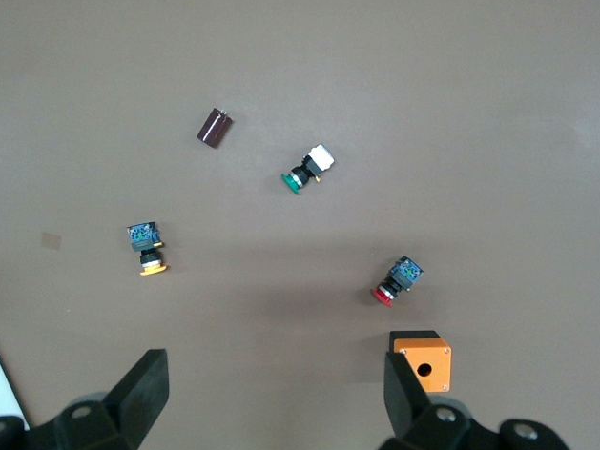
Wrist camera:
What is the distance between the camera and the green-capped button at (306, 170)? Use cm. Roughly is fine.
55 cm.
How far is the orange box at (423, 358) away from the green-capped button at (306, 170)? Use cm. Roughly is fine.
33 cm.
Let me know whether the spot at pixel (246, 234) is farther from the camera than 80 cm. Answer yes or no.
No.
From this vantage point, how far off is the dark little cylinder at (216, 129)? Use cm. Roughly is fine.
54 cm.
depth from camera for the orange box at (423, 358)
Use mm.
544 mm.
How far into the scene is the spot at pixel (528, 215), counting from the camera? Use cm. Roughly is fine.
57 cm.
